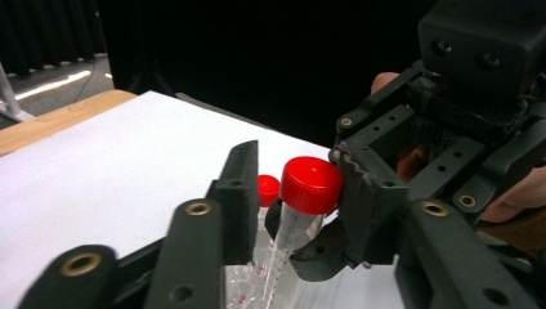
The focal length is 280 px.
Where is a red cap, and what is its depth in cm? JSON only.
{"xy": [312, 183], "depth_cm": 9.1}
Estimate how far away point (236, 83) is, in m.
1.151
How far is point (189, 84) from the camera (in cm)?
131.9
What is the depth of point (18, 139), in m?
0.410
